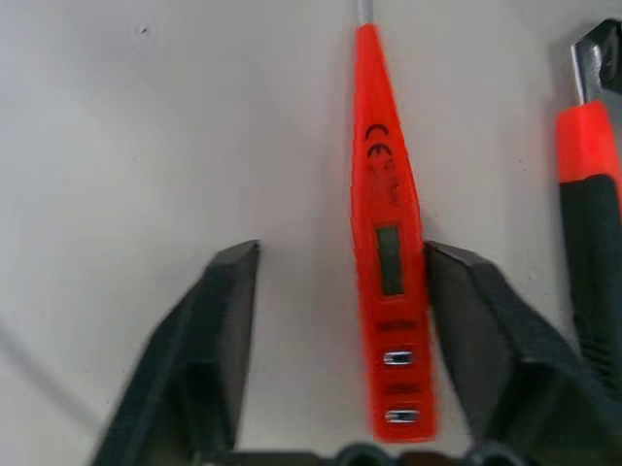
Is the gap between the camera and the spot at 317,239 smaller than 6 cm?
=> no
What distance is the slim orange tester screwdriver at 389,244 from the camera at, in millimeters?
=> about 92 mm
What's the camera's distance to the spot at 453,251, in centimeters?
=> about 9.3 cm
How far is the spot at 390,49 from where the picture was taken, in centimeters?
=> about 9.7 cm
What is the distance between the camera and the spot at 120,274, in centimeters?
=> about 10.1 cm
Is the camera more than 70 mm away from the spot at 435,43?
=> yes
